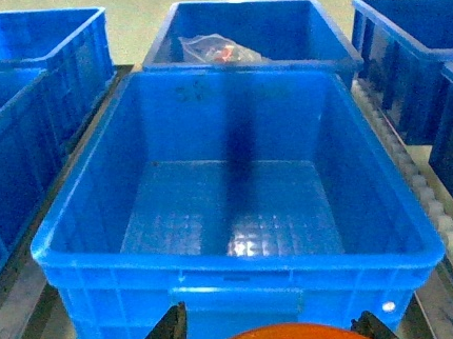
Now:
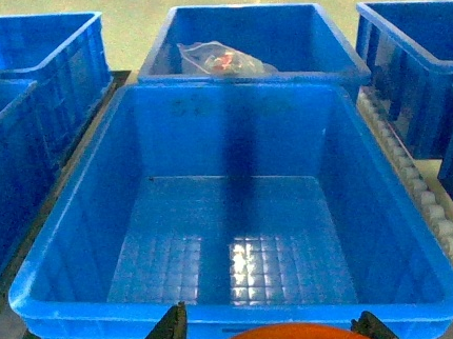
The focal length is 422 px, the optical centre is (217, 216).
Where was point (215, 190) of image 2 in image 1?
[215, 173]
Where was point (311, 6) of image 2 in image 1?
[308, 2]
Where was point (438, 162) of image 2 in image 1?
[429, 148]
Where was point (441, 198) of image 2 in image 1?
[432, 182]
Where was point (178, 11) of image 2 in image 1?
[180, 6]
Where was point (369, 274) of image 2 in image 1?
[360, 243]
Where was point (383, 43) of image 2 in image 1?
[377, 37]
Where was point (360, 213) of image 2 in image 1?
[352, 188]
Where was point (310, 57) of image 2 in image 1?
[306, 48]
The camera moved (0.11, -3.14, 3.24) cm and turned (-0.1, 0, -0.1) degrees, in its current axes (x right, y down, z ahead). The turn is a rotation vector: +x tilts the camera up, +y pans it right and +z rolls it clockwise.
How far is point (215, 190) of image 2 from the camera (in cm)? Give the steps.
Same point in image 1: (215, 173)
Lens distortion: small
With the camera's turn undone = (215, 173) rotated by (0.1, 0, 0.1) degrees = (215, 172)
Disparity in y = 172 - 190 = -18 px
Pixels from centre = 172 - 216 = -44 px
Depth = (focal length * move down - pixels from centre * move ahead) / disparity = (422 * (-3.14) - (-44) * 3.24) / (-18) = (-1325.08 - (-142.56)) / (-18) = -1182.52 / (-18) = 65.7 cm
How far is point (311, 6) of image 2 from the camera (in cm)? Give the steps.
Same point in image 1: (308, 2)
Lens distortion: small
With the camera's turn undone = (308, 2) rotated by (0.1, 0, 0.1) degrees = (308, 1)
Disparity in y = 1 - 6 = -5 px, too small to triangulate
Depth: about 97.2 cm
